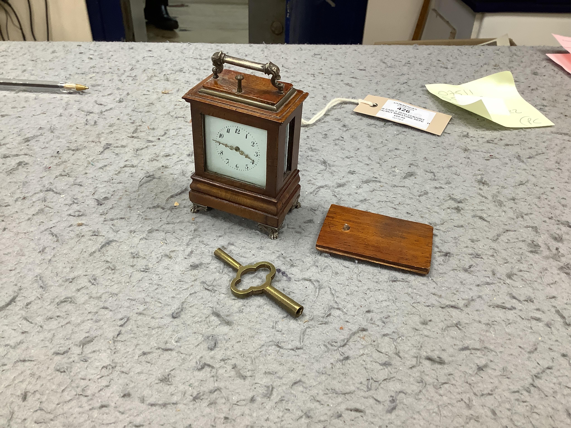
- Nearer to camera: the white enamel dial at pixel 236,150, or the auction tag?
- The nearer one is the white enamel dial.
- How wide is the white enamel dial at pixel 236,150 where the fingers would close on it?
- 3.5 centimetres wide.
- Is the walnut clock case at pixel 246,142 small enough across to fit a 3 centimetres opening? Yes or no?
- No.
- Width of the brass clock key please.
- It measures about 2.3 centimetres.
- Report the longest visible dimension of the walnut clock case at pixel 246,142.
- Probably 10.6 centimetres.
